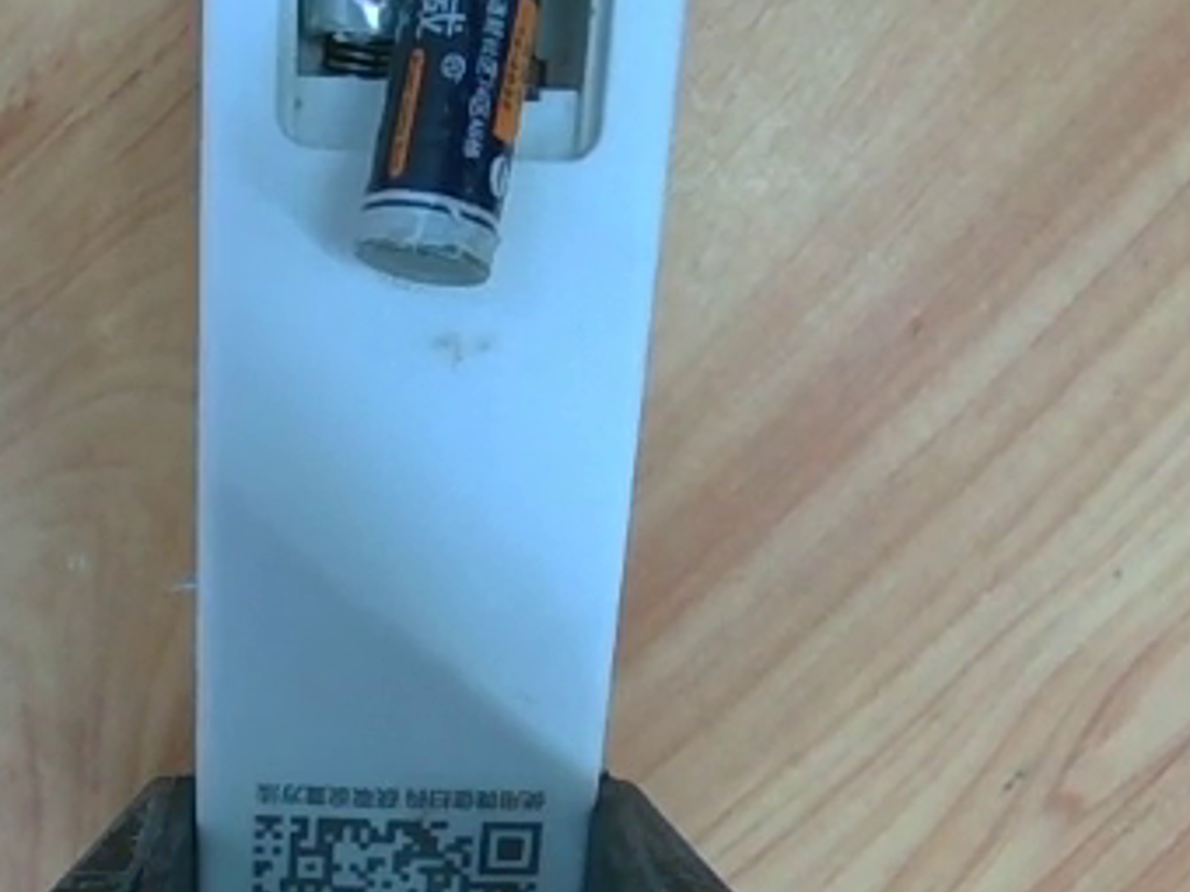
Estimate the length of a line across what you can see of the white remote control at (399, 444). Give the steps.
Actual size ≈ 3.5 cm
Endpoints: (196, 442), (637, 447)
Size in pixels = sqrt((637 - 196)^2 + (447 - 442)^2) = 441 px
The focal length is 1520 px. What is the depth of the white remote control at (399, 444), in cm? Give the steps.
Depth = focal length * actual size / size in pixels = 1520 * 3.5 / 441 = 12.1 cm
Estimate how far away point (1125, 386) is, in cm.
14.8
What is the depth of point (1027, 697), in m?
0.16
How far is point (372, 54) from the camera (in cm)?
11.2
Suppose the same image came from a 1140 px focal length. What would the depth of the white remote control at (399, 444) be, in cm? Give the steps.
Depth = focal length * actual size / size in pixels = 1140 * 3.5 / 441 = 9.0 cm
